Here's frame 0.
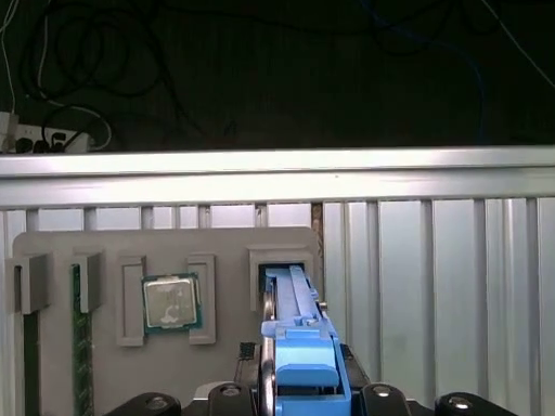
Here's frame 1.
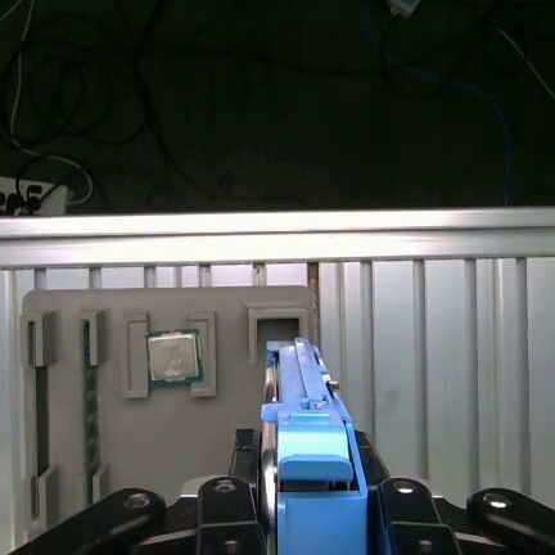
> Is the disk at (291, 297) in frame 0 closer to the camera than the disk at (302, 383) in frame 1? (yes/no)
no
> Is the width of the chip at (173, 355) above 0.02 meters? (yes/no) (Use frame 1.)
yes
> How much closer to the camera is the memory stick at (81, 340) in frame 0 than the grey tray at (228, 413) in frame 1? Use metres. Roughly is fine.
0.09 meters
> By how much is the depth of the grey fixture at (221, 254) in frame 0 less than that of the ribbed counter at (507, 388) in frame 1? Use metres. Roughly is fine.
0.09 meters
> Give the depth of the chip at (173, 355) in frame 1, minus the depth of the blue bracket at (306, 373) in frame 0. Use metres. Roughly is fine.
0.22 meters
